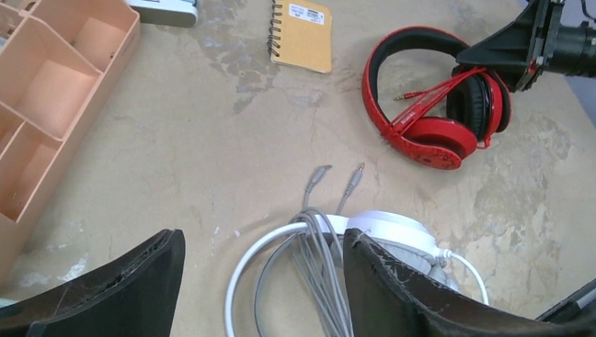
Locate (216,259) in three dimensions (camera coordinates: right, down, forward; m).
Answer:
(-0.083, 0.093, 0.398)

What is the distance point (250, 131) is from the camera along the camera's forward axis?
0.459 metres

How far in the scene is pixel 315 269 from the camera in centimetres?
41.8

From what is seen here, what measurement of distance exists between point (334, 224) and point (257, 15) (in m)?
0.301

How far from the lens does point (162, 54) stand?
1.490 ft

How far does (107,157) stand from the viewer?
39.6 cm

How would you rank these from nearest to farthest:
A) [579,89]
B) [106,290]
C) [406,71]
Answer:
[106,290] < [406,71] < [579,89]

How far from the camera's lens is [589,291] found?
538mm

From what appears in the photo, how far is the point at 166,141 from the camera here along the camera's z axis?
0.422 m

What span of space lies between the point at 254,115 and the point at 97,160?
178 mm

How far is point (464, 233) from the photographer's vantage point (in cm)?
50.9

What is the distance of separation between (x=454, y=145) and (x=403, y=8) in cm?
26.5

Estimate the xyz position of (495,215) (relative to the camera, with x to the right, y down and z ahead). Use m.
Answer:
(0.264, 0.063, 0.536)

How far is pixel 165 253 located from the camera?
118 mm

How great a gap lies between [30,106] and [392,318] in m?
0.398

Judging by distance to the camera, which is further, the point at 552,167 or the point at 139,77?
the point at 552,167

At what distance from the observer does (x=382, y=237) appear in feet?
1.189

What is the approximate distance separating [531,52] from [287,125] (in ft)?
0.967

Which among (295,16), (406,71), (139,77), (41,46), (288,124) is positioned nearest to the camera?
(41,46)

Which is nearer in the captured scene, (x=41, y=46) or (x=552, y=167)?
(x=41, y=46)

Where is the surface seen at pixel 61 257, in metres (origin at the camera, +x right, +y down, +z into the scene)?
(-0.218, 0.082, 0.353)

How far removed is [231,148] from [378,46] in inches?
9.36

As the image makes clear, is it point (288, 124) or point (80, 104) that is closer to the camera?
point (80, 104)
